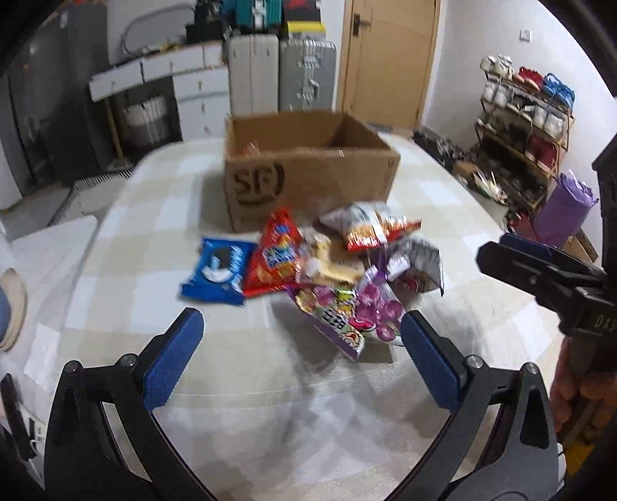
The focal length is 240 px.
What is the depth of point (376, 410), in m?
0.155
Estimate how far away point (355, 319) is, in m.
0.173
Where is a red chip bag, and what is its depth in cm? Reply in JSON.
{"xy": [273, 263], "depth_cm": 22.0}
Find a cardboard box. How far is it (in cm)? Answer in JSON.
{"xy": [318, 162], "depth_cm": 24.3}
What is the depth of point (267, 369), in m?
0.182
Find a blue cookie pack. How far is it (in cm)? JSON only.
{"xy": [217, 279], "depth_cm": 21.2}
